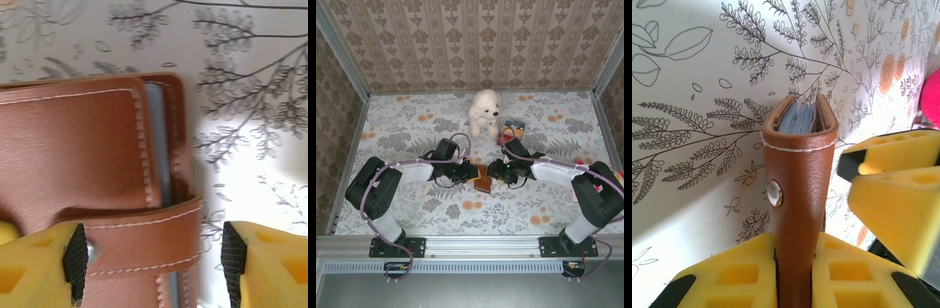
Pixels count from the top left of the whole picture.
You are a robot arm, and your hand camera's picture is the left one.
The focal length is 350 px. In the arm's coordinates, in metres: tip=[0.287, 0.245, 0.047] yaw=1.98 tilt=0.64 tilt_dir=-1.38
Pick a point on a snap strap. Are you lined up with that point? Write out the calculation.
Snap strap: at (130, 244)
Where the gripper would land, going straight down: (181, 213)
Offset right in the picture ≈ -0.011 m
Offset up in the picture ≈ -0.010 m
Picture right, in the arm's axes = (cos(yaw), sin(yaw)) = (cos(1.98), sin(1.98)) = (-0.398, 0.917)
Picture up, in the arm's axes = (-sin(yaw), cos(yaw)) = (-0.917, -0.398)
Move = offset right · picture right + offset up · picture up = -0.011 · (-0.398, 0.917) + (-0.010) · (-0.917, -0.398) = (0.014, -0.006) m
New position = tip + move = (0.287, 0.245) + (0.014, -0.006) = (0.301, 0.239) m
Distance to move = √(0.014² + (-0.006)²) = 0.015 m
Lined up (within 0.02 m)? 0.015 < 0.02, so yes
